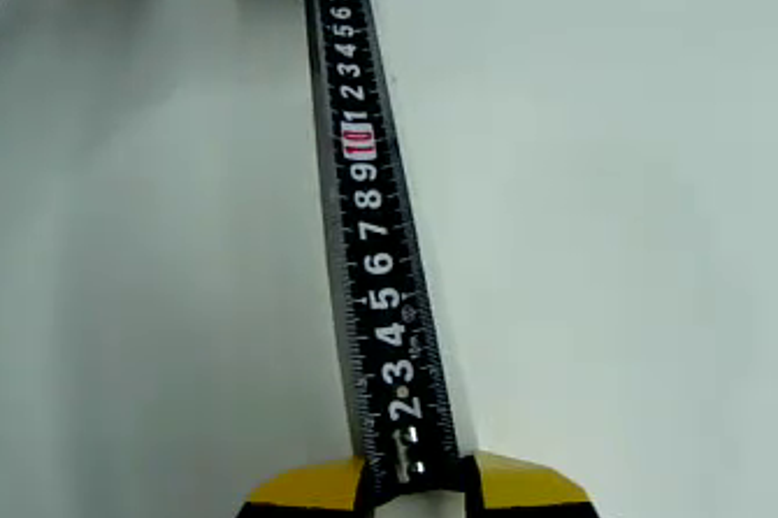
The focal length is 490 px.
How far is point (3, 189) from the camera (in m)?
0.158
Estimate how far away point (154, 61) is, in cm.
17.8
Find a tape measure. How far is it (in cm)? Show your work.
Pixel: (384, 312)
Endpoints: (328, 243), (413, 227)
Span in pixels = √((413 - 328)² + (243 - 227)²) = 86 px
True span ≈ 2.4 cm
Depth = focal length · true span / span in pixels = 490 · 2.4 / 86 = 13.7 cm
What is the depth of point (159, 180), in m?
0.158
